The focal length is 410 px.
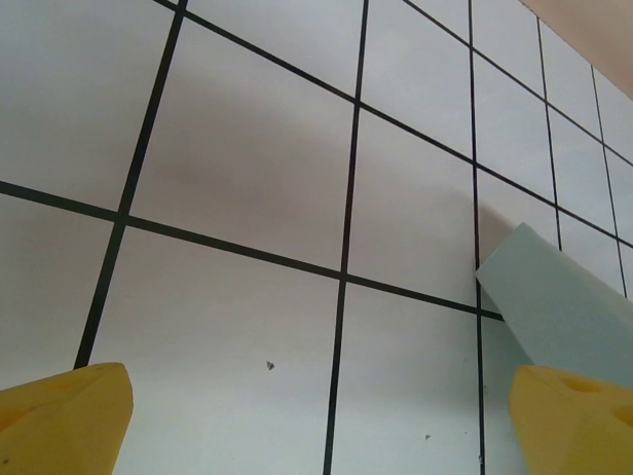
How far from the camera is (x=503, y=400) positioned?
236 mm

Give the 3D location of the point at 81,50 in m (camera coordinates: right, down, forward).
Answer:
(-0.090, -0.071, 0.153)

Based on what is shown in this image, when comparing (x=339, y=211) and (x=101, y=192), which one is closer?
(x=101, y=192)

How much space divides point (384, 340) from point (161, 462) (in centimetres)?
10.9

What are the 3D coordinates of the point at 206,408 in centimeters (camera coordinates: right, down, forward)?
(-4.0, 6.3, 14.8)

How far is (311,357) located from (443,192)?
13.4cm

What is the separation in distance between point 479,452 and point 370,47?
23.8 cm

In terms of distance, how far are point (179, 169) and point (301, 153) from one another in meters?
0.061

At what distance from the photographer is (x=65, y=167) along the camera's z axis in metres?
0.141

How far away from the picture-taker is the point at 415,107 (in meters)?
0.254

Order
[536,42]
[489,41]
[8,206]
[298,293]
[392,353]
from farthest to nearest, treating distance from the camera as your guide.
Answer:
[536,42] > [489,41] > [392,353] > [298,293] > [8,206]

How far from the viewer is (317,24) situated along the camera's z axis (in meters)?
0.224

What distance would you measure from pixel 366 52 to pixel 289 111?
7.6 centimetres

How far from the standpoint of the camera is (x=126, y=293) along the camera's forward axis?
143 millimetres

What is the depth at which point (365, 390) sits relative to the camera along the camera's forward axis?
187 millimetres

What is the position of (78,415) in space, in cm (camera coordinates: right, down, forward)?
(-4.4, 3.3, 7.5)

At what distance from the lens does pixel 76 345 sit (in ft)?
0.430

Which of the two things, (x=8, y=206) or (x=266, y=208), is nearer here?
(x=8, y=206)

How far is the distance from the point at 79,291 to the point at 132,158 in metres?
0.053

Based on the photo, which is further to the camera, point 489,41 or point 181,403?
point 489,41

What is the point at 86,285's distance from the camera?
13.6 centimetres

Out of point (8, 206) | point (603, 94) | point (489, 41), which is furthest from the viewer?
point (603, 94)

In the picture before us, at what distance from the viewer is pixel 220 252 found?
0.165m
